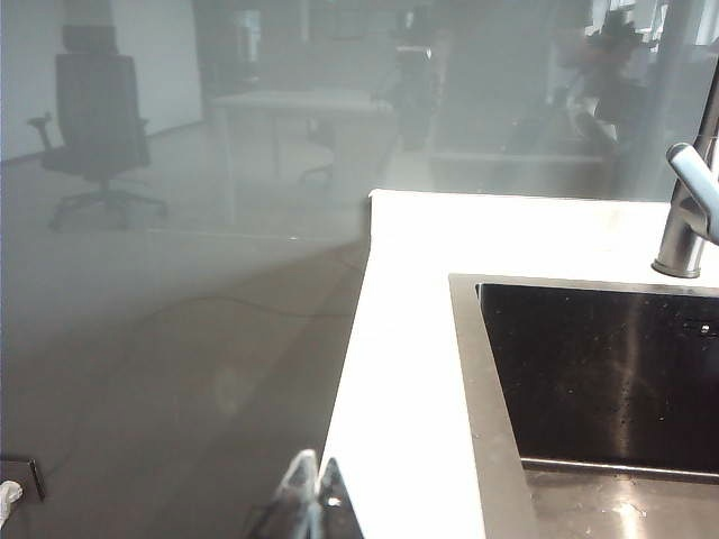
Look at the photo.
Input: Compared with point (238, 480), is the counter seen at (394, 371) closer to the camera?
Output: yes
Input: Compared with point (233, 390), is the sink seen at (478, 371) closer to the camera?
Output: yes
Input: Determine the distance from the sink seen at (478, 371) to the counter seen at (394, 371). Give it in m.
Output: 0.057
